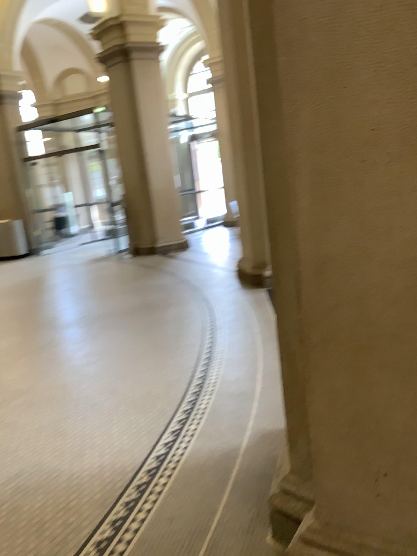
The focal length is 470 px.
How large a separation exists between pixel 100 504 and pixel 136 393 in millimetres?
1182

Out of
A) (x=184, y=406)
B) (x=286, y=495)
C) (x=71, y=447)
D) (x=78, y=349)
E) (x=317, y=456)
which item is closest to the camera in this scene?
(x=317, y=456)

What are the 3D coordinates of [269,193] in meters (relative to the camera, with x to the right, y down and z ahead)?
(0.21, -0.29, 1.61)

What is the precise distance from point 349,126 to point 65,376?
10.7ft

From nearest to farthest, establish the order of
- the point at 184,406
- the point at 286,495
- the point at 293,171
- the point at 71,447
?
the point at 293,171
the point at 286,495
the point at 71,447
the point at 184,406

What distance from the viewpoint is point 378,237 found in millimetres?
1234

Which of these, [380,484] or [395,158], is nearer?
[395,158]

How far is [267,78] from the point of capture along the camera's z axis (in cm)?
146

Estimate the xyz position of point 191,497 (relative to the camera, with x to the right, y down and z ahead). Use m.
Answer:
(-0.08, 1.03, 2.16)

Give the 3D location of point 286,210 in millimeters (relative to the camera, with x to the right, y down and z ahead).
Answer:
(228, -194, 1372)

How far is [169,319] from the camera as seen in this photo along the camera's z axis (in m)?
4.97

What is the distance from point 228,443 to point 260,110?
179 cm

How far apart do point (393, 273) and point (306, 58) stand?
61 centimetres

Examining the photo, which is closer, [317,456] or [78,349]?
[317,456]

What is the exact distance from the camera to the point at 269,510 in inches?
73.5

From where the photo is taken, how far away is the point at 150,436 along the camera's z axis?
2.74 m

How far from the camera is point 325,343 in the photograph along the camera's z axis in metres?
1.38

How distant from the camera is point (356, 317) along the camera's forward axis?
131 cm

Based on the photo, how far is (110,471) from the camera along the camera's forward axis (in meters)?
2.44

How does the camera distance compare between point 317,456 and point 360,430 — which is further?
point 317,456

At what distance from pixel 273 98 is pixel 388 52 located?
0.37m

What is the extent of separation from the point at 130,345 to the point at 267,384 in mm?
1629

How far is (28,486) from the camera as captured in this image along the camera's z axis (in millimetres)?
2395
